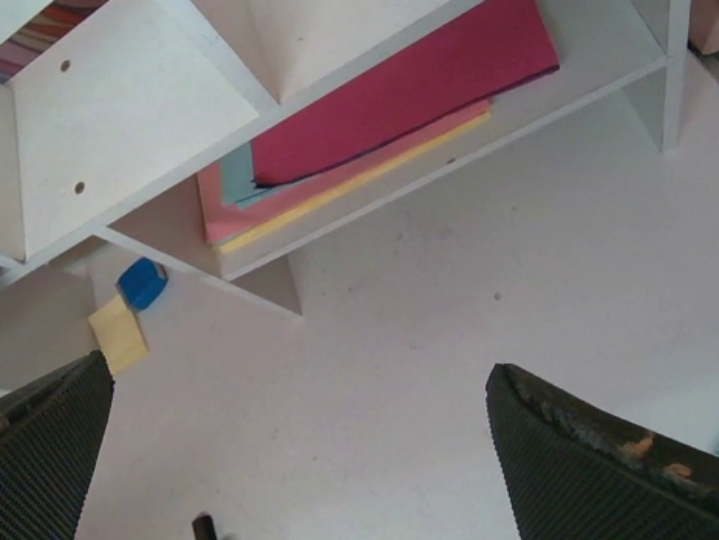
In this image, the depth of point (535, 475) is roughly 0.12 meters.
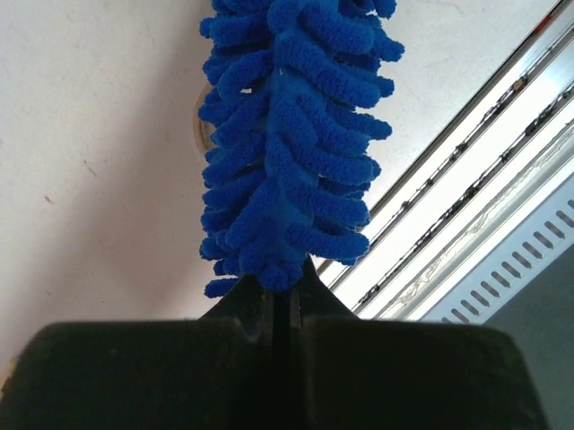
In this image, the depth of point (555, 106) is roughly 0.26 meters.
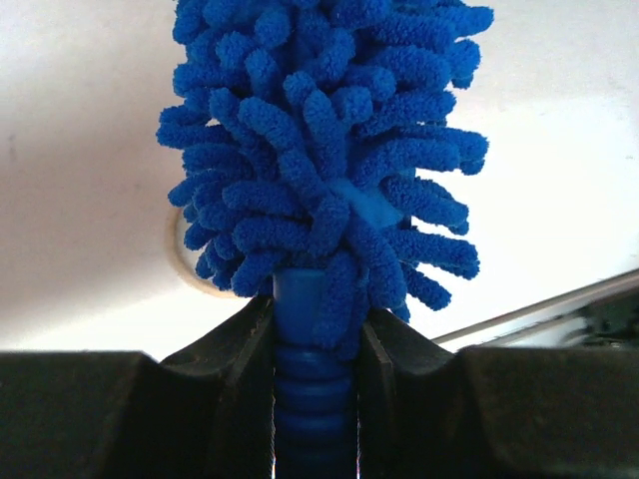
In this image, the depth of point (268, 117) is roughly 0.10 meters.
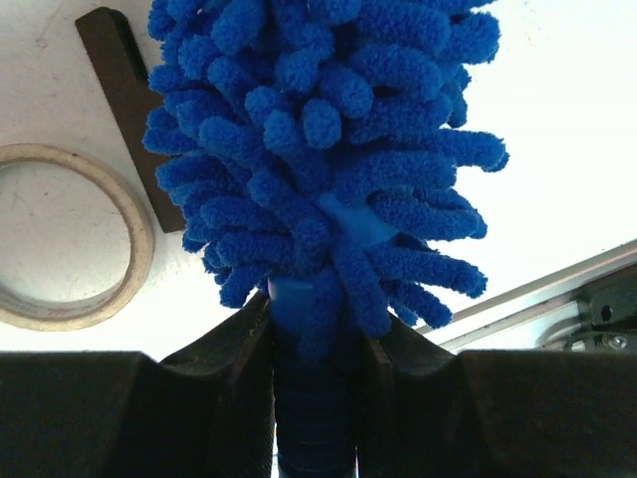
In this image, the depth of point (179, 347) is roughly 0.21 meters.
